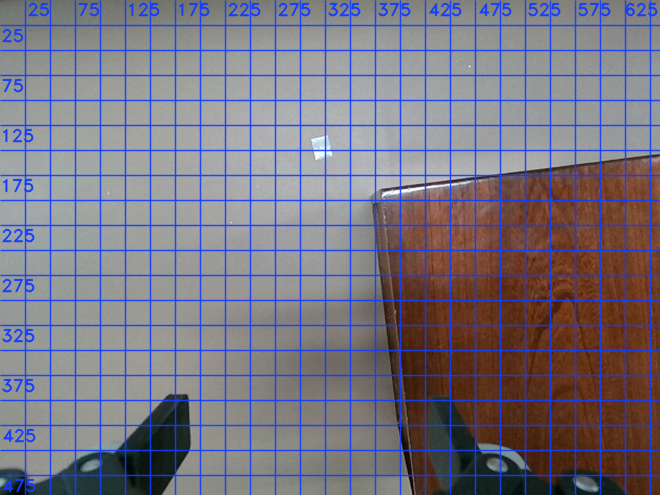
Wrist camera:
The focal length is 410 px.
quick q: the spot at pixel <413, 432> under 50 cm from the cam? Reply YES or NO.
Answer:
YES
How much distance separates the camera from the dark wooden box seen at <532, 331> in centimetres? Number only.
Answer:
36.9
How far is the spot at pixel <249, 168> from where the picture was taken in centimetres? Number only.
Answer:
57.4
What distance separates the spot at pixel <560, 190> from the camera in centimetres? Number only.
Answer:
35.7
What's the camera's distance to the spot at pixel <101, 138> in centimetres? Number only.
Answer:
57.9
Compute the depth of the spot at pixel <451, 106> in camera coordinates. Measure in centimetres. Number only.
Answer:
55.4
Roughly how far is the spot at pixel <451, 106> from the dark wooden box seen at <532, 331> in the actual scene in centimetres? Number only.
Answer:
32.8
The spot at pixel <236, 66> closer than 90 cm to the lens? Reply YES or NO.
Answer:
YES
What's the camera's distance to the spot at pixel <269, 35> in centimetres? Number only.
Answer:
55.6
